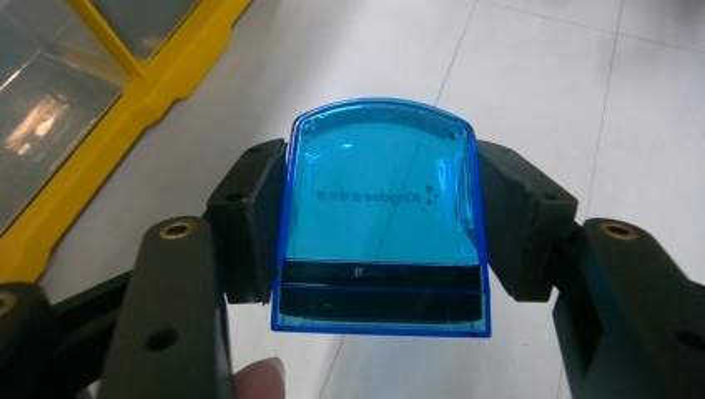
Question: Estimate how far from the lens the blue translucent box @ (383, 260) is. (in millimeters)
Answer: 90 millimeters

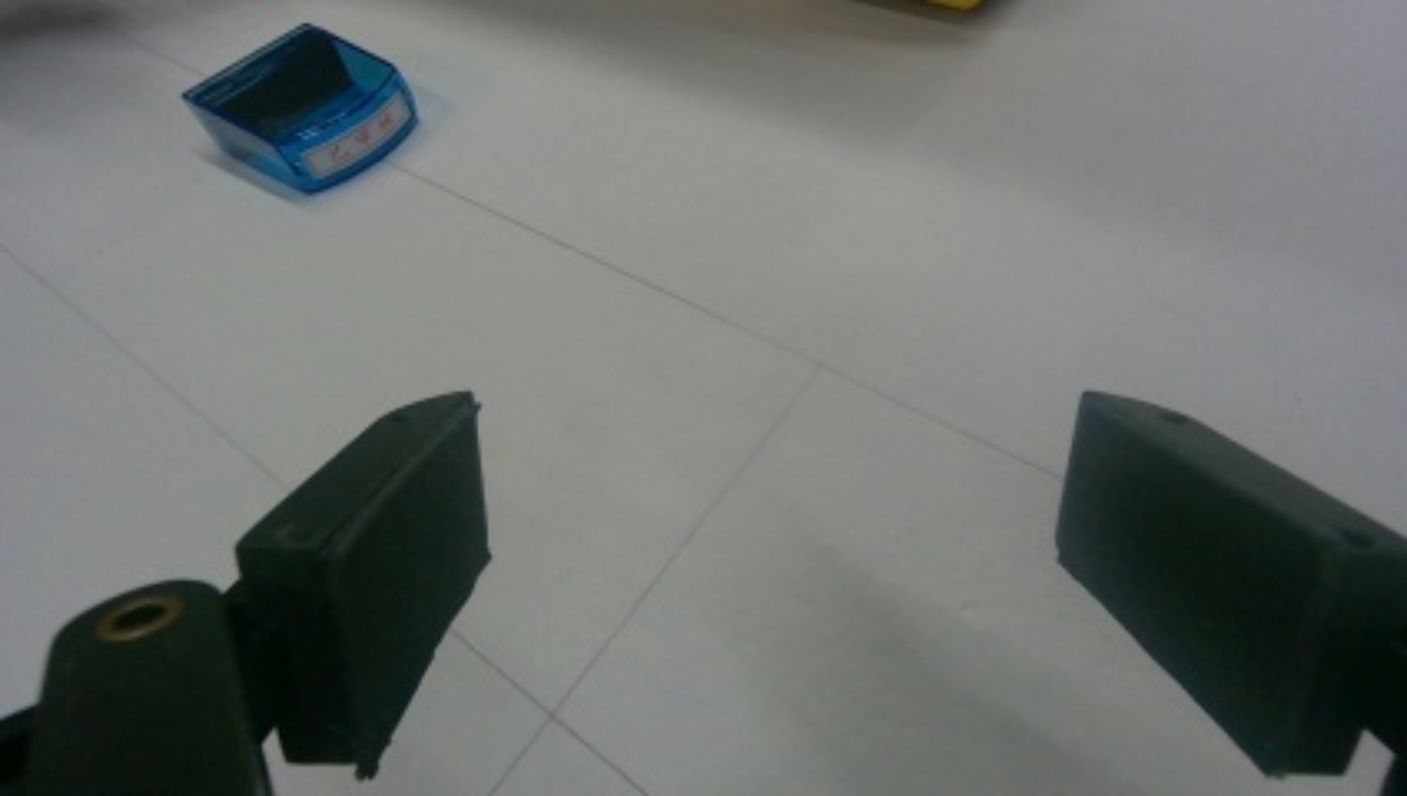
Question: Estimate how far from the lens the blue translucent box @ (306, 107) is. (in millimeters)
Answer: 240 millimeters

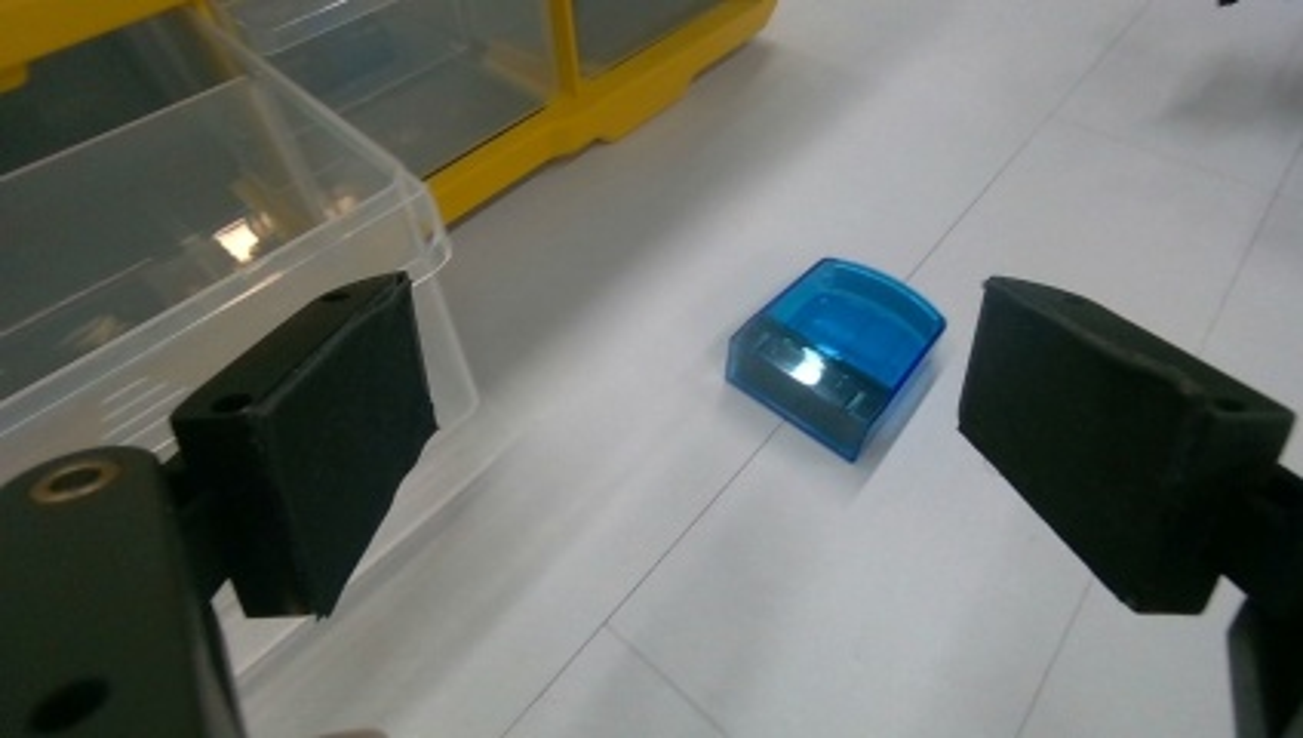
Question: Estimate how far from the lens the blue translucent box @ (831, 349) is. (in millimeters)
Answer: 201 millimeters

